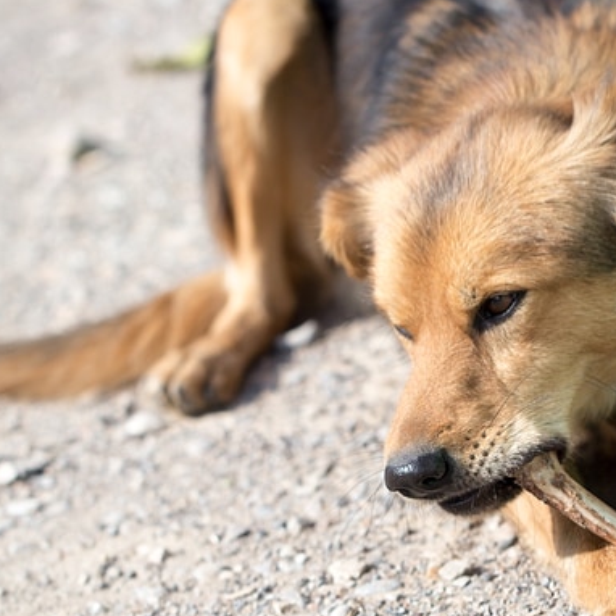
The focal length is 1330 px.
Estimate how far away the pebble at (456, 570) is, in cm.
368.2
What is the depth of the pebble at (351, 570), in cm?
377.5
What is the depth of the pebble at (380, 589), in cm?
366.8
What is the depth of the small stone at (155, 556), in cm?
411.3
